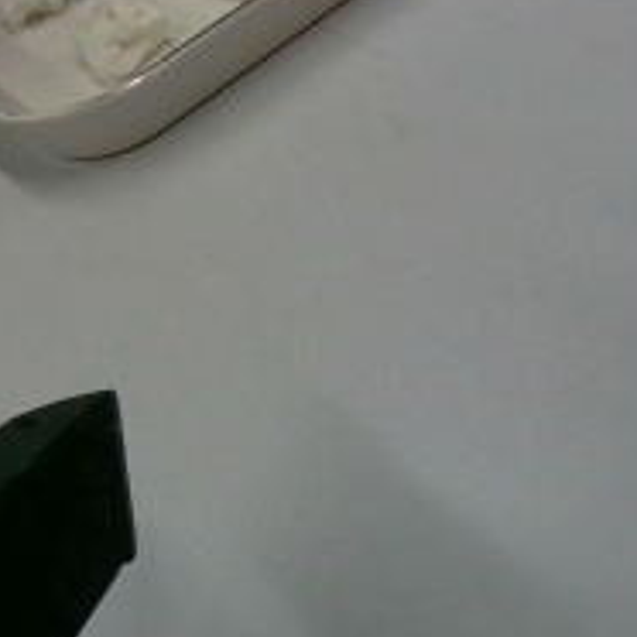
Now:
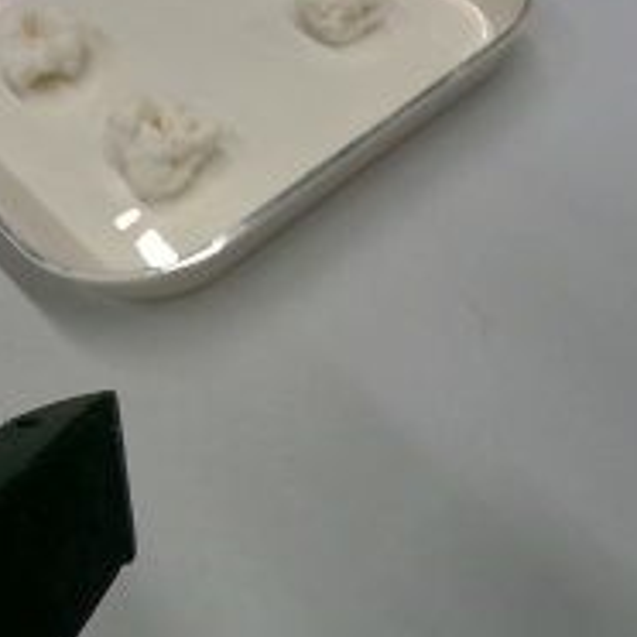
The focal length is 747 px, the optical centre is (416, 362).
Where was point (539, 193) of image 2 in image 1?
[466, 19]
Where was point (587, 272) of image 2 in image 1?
[509, 70]
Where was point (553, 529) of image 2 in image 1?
[459, 277]
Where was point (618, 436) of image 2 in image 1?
[533, 194]
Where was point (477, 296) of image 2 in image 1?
[399, 106]
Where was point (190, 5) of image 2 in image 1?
out of view
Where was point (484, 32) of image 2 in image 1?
out of view
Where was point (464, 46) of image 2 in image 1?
out of view
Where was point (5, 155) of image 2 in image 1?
out of view
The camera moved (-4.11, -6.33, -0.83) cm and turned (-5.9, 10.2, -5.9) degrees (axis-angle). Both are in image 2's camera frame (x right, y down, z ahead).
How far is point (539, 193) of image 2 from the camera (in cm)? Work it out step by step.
In image 1: (466, 19)
Lens distortion: small
With the camera's turn undone = (466, 19) rotated by (5.9, -10.2, 5.9) degrees = (373, -79)
Parallax in y = -79 − 193 = -272 px
Pixels from centre = -79 − 362 = -441 px
Depth = (focal length × move down − pixels from centre × move ahead) ÷ parallax = (747 × (-6.33) − (-441) × (-0.83)) ÷ (-272) = (-4728.51 − 366.03) ÷ (-272) = -5094.54 ÷ (-272) = 18.7 cm
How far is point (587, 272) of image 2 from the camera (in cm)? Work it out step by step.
In image 1: (509, 70)
Lens distortion: small
With the camera's turn undone = (509, 70) rotated by (5.9, -10.2, 5.9) degrees = (411, -14)
Parallax in y = -14 − 272 = -286 px
Pixels from centre = -14 − 362 = -376 px
Depth = (focal length × move down − pixels from centre × move ahead) ÷ parallax = (747 × (-6.33) − (-376) × (-0.83)) ÷ (-286) = (-4728.51 − 312.08) ÷ (-286) = -5040.59 ÷ (-286) = 17.6 cm
